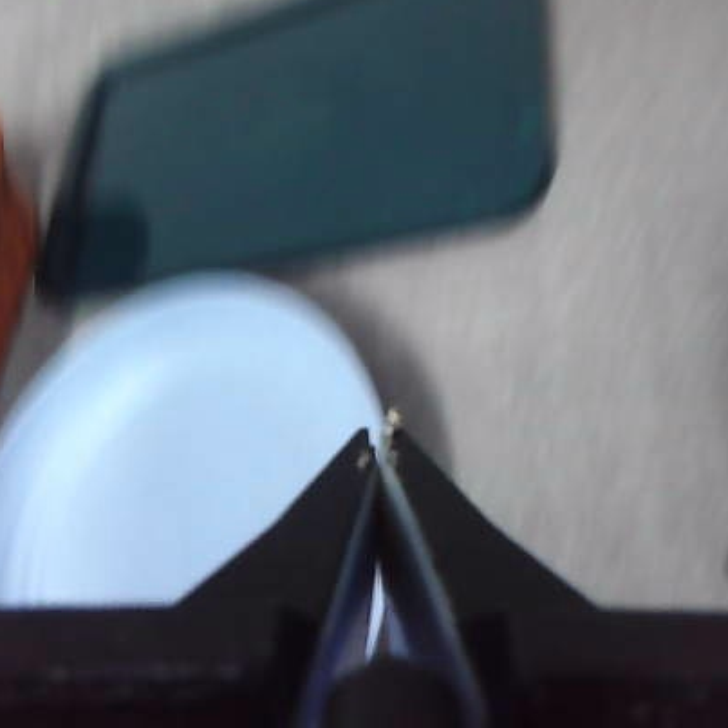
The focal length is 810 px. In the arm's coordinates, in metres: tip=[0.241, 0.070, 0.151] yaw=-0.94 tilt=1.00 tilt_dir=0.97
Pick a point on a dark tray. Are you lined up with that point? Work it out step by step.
Dark tray: at (331, 130)
Where the gripper would land, going straight down: (608, 630)
Gap right in the image ~ -0.090 m
Gap up in the image ~ 0.209 m
Image right, in the arm's axes = (cos(yaw), sin(yaw)) = (cos(-0.94), sin(-0.94)) = (0.590, -0.808)
Image up, in the arm's axes = (-sin(yaw), cos(yaw)) = (0.808, 0.590)
Move = gap right * image right + gap up * image up = -0.090 * (0.590, -0.808) + 0.209 * (0.808, 0.590) = (0.116, 0.196) m
Goal = tip + move = (0.241, 0.070) + (0.116, 0.196) = (0.357, 0.266) m
Distance to move = sqrt(0.116**2 + 0.196**2) = 0.228 m
Lined up (within 0.02 m)? 0.228 >= 0.02, so no
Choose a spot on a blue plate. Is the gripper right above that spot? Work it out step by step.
Blue plate: at (176, 438)
Where the gripper would land, going straight down: (608, 630)
Gap right in the image ~ -0.168 m
Gap up in the image ~ 0.085 m
Image right, in the arm's axes = (cos(yaw), sin(yaw)) = (cos(-0.94), sin(-0.94)) = (0.590, -0.808)
Image up, in the arm's axes = (-sin(yaw), cos(yaw)) = (0.808, 0.590)
Move = gap right * image right + gap up * image up = -0.168 * (0.590, -0.808) + 0.085 * (0.808, 0.590) = (-0.030, 0.186) m
Goal = tip + move = (0.241, 0.070) + (-0.030, 0.186) = (0.211, 0.256) m
Distance to move = sqrt((-0.030)**2 + 0.186**2) = 0.188 m
Lined up (within 0.02 m)? 0.188 >= 0.02, so no
